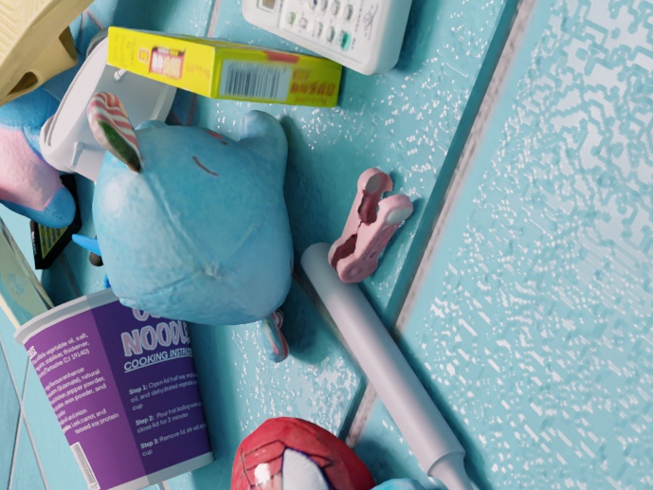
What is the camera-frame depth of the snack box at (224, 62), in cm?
49.2
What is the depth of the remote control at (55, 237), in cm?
88.7
